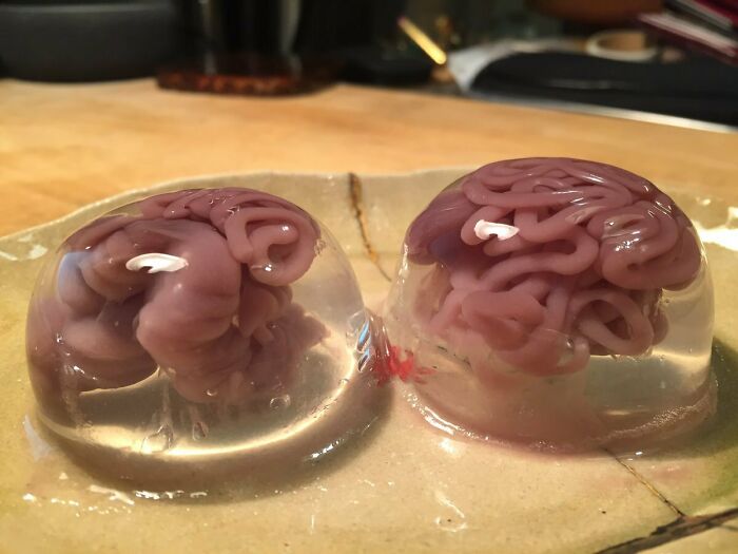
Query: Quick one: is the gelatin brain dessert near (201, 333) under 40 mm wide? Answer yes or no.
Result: No
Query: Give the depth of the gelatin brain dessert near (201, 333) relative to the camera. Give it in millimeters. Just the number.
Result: 200
